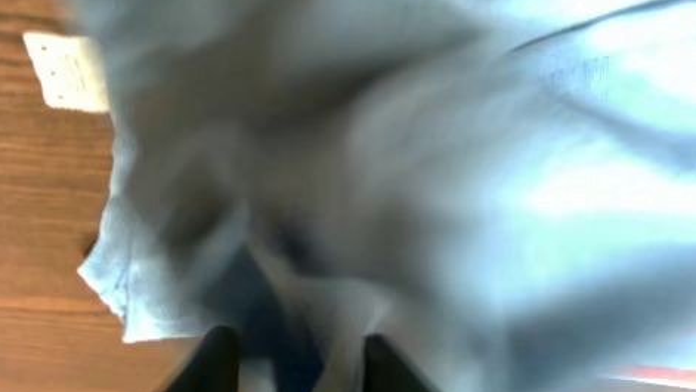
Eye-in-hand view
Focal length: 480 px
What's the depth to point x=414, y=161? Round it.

Point x=414, y=161 sits about 15 cm away.

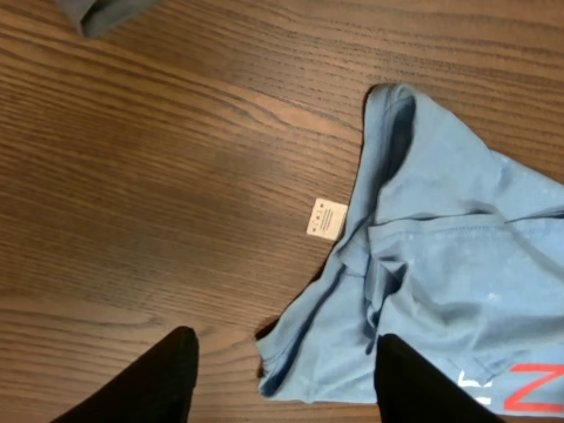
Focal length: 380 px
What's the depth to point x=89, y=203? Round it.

Point x=89, y=203 sits about 24 cm away.

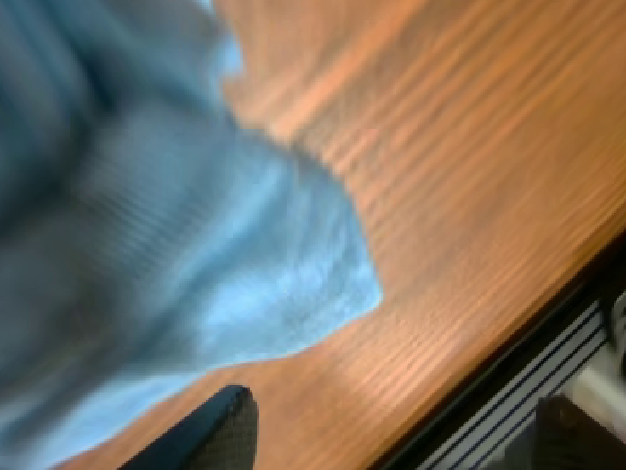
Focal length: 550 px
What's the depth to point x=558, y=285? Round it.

Point x=558, y=285 sits about 28 cm away.

